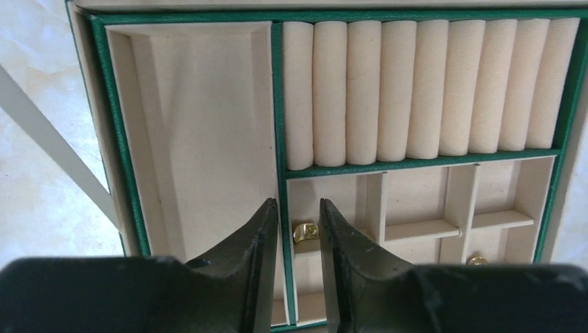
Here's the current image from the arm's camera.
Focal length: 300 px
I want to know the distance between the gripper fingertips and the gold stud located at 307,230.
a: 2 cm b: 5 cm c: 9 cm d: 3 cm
a
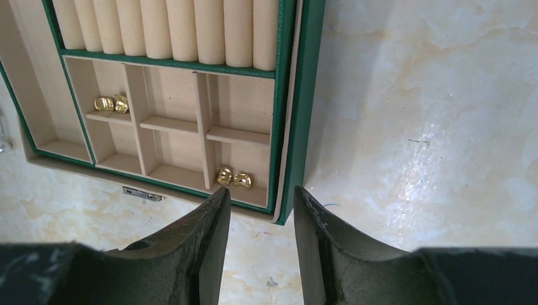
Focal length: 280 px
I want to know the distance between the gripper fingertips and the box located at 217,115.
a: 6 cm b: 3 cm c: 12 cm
a
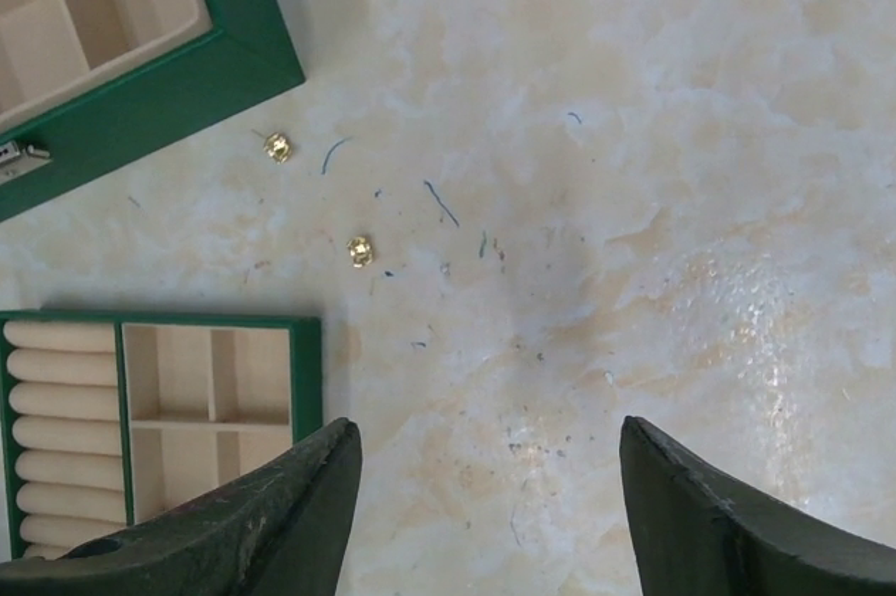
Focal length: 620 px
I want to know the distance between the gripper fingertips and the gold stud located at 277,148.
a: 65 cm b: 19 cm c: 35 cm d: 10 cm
b
